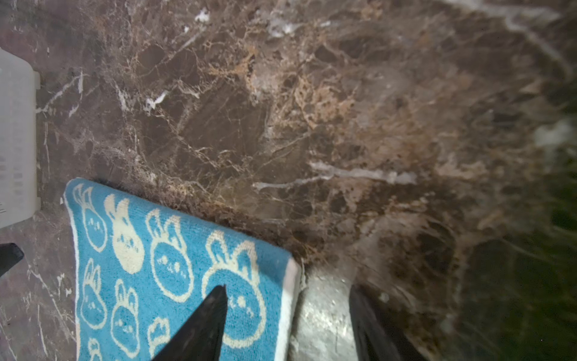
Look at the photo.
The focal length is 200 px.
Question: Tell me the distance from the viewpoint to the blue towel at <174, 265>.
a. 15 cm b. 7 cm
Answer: a. 15 cm

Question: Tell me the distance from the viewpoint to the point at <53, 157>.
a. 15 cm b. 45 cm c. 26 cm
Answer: c. 26 cm

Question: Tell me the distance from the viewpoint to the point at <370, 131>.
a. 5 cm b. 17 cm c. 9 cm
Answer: c. 9 cm

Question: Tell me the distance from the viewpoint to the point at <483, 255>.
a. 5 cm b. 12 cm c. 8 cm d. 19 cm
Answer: c. 8 cm

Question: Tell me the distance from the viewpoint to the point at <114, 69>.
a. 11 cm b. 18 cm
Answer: b. 18 cm

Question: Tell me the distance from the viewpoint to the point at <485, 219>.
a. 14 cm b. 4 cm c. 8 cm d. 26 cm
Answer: c. 8 cm

